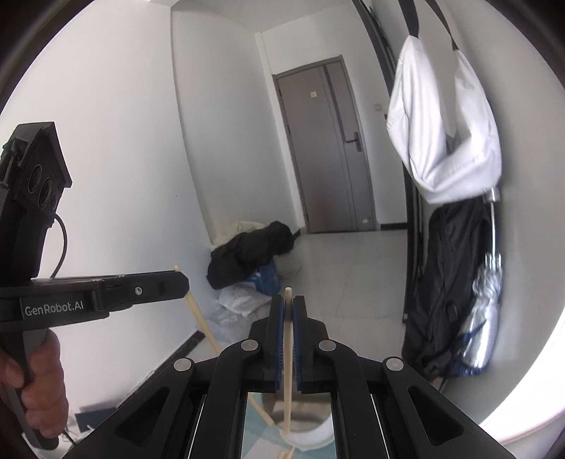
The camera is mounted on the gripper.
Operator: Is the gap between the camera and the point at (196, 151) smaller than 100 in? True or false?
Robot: True
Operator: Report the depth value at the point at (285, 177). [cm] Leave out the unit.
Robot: 240.7
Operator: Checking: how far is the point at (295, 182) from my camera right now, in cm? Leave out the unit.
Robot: 247.9
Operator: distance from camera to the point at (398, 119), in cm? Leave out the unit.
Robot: 28.8
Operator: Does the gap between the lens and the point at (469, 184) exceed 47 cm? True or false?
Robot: False
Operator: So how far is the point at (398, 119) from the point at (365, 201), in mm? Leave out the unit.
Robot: 2104
